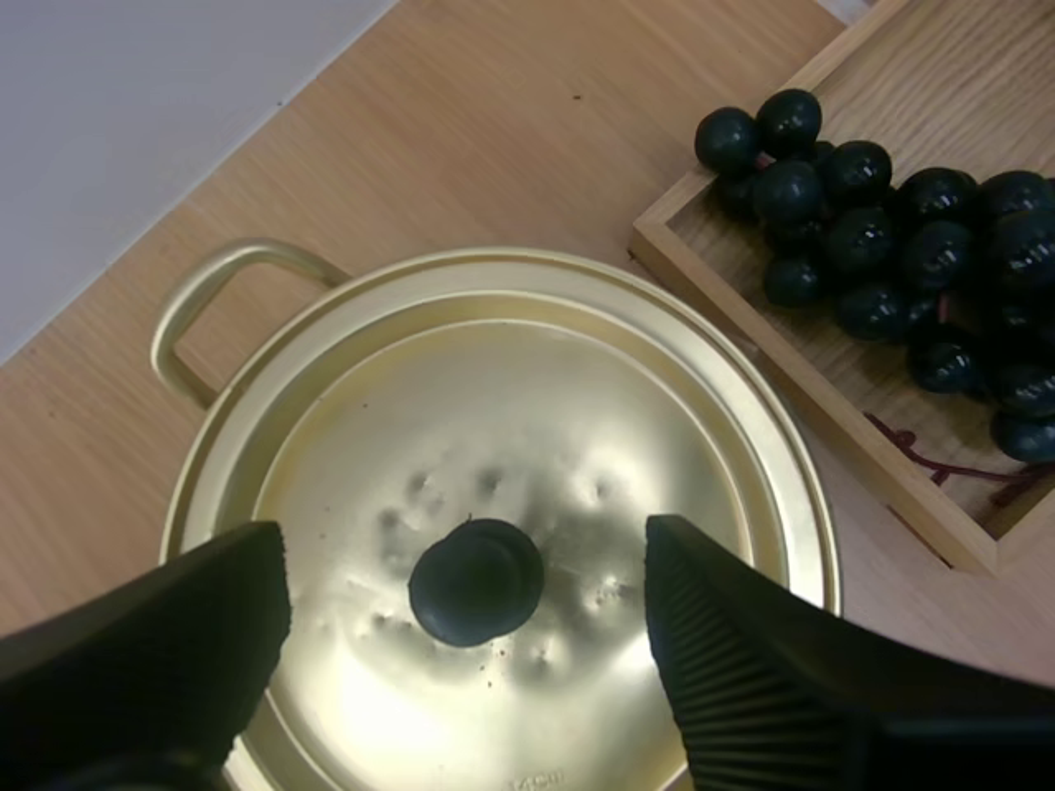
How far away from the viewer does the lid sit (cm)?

16.7 cm

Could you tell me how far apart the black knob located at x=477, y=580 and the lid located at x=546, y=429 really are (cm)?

4.7 cm

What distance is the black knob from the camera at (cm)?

13.5 cm

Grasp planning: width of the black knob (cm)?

3.2 cm

